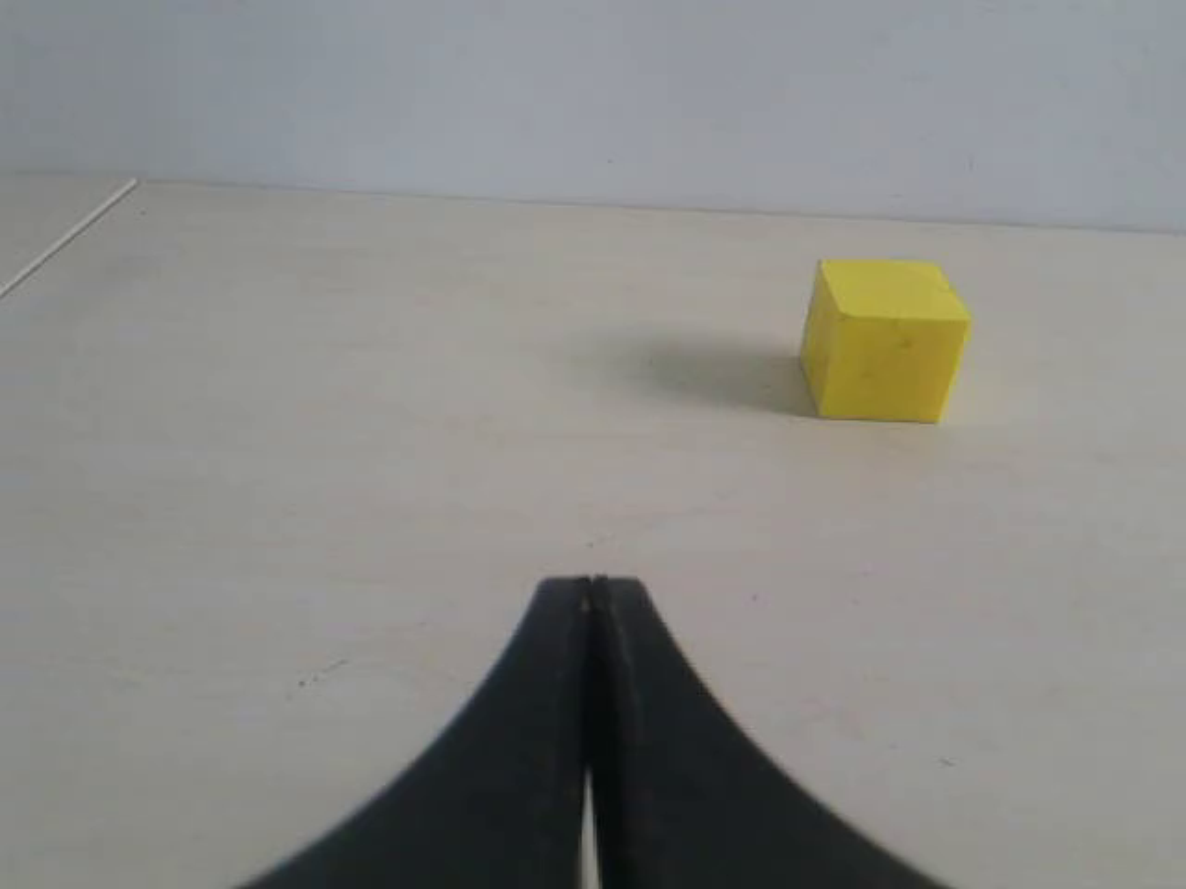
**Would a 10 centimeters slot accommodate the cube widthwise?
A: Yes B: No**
A

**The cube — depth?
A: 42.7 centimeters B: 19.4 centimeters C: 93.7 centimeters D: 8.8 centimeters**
A

